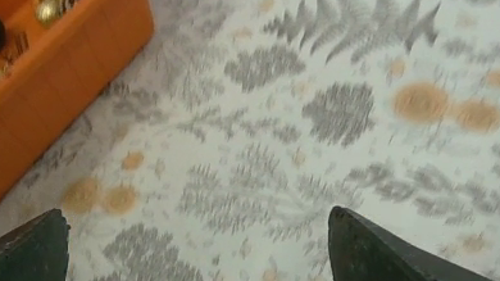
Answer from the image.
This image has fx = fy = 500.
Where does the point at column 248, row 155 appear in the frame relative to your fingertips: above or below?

above

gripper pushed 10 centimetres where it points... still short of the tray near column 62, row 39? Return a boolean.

true

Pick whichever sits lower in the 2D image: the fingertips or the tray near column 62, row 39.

the fingertips

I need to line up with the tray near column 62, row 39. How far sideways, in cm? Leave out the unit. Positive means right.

-10.8

